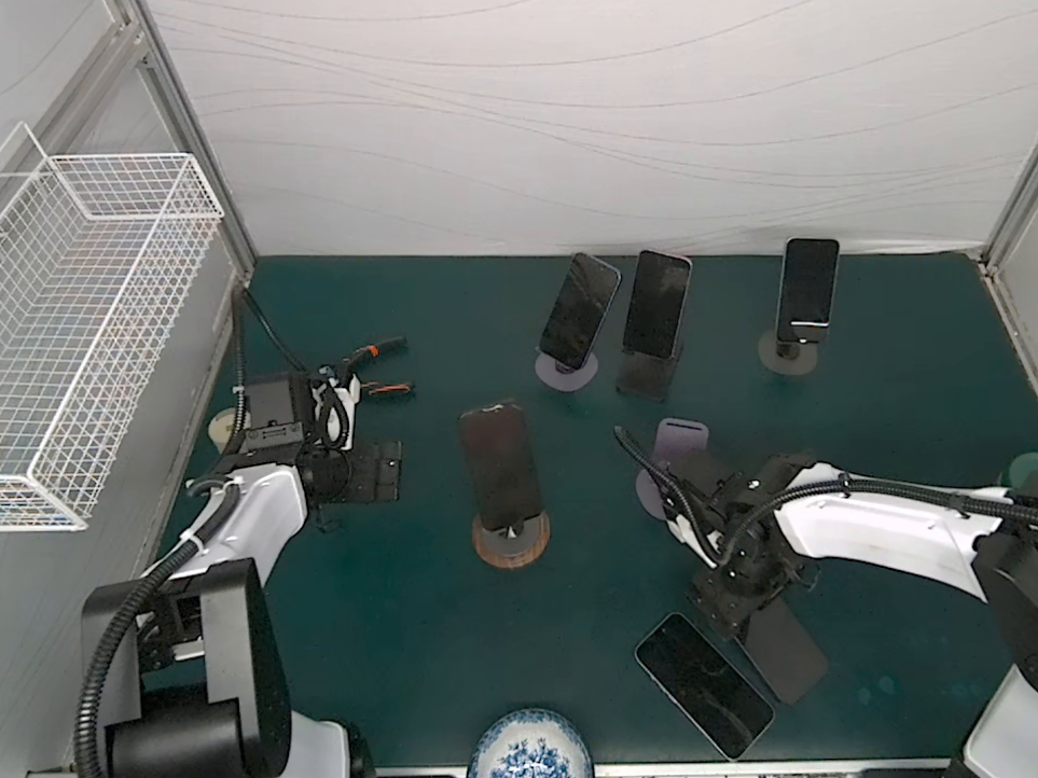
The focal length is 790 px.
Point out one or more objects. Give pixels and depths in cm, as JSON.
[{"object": "black phone", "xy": [811, 274], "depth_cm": 105.3}, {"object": "black phone", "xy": [575, 321], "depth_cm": 129.7}, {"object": "black phone", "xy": [728, 709], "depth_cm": 104.9}, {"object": "black stand", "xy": [646, 376], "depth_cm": 111.1}, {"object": "black phone", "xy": [655, 311], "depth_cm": 104.0}, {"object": "grey stand", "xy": [784, 357], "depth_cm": 112.9}]
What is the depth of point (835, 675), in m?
0.841
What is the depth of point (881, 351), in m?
1.141
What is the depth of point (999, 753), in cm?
61.8
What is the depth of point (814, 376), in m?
1.115
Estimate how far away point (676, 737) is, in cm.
80.5
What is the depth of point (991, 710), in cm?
62.0
